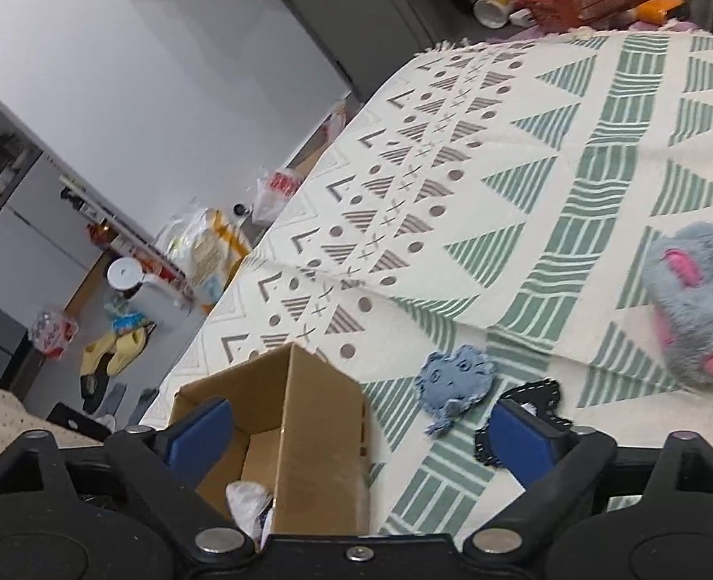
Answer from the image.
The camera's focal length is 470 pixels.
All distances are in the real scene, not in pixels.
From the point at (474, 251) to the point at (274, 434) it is 24.3 centimeters.
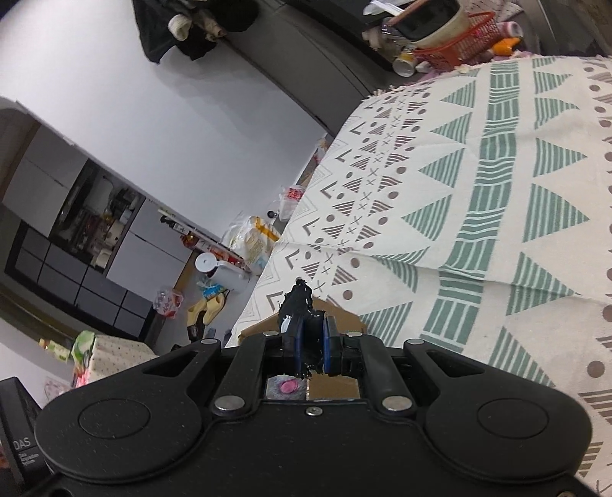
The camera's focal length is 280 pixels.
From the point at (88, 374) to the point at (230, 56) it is 155.4 centimeters.
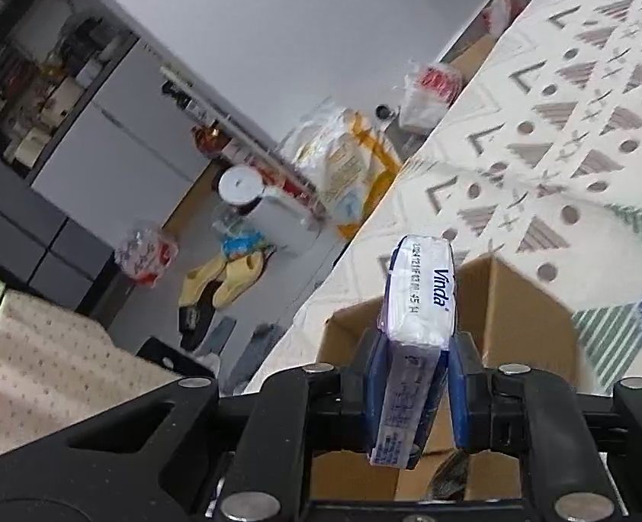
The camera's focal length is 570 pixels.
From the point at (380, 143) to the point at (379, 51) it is 29.6 centimeters.
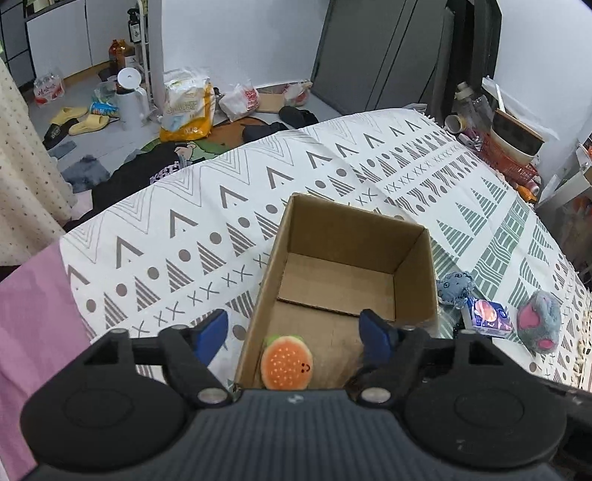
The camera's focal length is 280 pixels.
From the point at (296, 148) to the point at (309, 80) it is 131.3 centimeters.
